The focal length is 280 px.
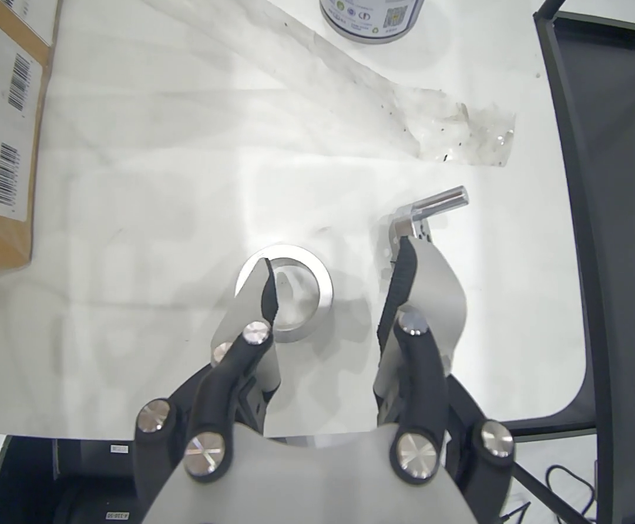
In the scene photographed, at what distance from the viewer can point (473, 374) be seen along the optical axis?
15.2 centimetres

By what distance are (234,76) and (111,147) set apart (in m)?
0.084

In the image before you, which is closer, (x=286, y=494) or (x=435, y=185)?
(x=286, y=494)

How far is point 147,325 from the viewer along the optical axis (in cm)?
15.2

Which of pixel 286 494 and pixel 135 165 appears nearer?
pixel 286 494

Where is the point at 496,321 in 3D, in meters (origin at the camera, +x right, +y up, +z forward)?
(0.101, -0.034, 0.155)

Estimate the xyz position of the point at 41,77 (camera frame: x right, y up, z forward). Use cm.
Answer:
(-17.0, 11.3, 15.9)

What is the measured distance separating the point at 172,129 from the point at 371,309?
0.154 meters

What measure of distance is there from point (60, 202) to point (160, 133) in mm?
70

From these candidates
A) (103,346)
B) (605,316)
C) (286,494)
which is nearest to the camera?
(286,494)

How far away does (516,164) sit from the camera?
16.3cm

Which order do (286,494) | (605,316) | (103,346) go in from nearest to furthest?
(286,494)
(103,346)
(605,316)

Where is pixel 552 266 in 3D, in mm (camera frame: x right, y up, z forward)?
(139, -3, 158)

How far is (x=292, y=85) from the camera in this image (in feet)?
0.543

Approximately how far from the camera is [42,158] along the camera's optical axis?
0.160m

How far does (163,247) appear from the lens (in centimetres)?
15.6

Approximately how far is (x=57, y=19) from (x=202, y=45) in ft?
0.354

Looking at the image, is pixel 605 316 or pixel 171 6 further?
pixel 605 316

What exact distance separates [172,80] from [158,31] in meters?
0.039

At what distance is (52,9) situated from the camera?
0.533 feet

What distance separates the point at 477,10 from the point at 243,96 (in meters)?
0.168

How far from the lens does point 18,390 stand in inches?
5.80

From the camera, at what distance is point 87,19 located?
0.169 metres
